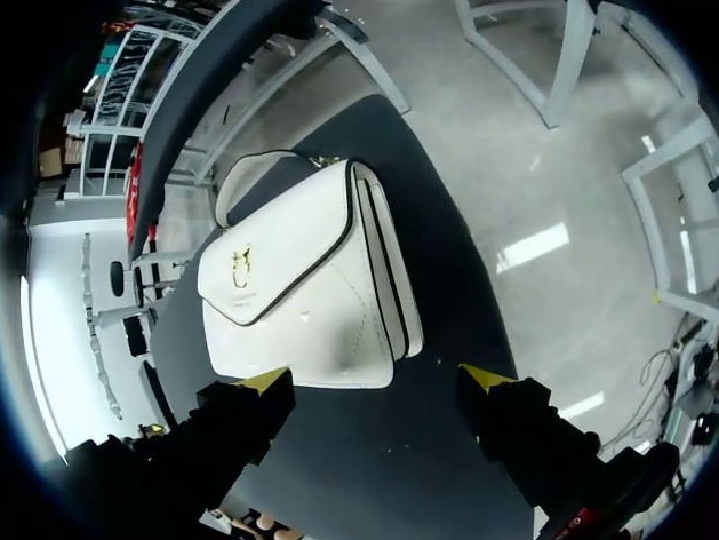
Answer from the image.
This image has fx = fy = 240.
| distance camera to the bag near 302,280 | 13.6 centimetres |
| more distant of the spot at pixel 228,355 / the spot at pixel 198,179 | the spot at pixel 198,179 |
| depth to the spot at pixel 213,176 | 167.8 centimetres |
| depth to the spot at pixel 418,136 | 86.3 centimetres |
